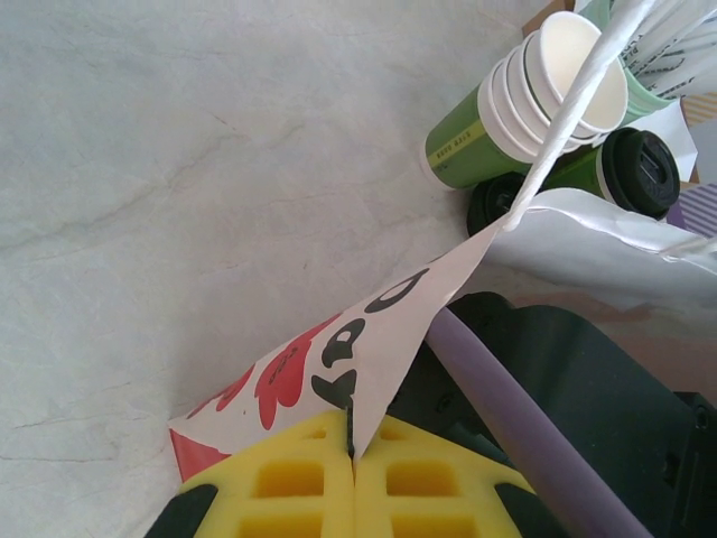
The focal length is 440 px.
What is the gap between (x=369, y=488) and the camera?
0.06 m

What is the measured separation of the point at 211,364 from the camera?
0.991 feet

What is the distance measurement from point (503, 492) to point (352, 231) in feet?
1.05

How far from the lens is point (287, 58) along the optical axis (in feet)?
1.24

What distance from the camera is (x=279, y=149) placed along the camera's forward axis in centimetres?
35.7

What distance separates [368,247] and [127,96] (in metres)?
0.21

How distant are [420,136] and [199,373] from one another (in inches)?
11.57

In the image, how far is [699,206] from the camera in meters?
0.63

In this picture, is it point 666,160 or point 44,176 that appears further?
point 666,160

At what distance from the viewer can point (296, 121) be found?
0.37 metres

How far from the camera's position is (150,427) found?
27.8cm

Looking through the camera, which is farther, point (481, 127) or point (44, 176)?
point (481, 127)

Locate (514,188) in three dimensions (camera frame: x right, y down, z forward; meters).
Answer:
(0.160, -0.080, 0.432)

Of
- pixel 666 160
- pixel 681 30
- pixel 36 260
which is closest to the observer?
pixel 36 260

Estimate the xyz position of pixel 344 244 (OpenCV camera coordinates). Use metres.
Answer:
(-0.006, -0.021, 0.367)

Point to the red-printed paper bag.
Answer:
(294,376)

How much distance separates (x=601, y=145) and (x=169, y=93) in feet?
1.20

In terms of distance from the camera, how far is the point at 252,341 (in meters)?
0.32
